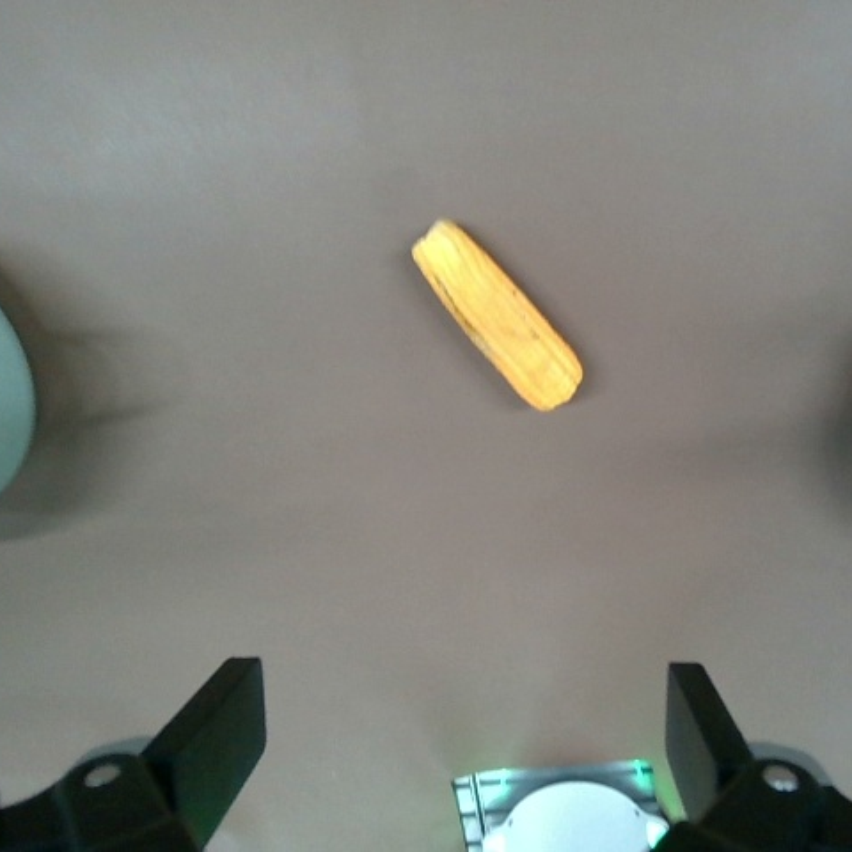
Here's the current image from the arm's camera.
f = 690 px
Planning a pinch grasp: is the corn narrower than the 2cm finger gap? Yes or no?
no
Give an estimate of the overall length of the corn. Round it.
15cm
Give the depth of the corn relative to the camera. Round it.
48cm
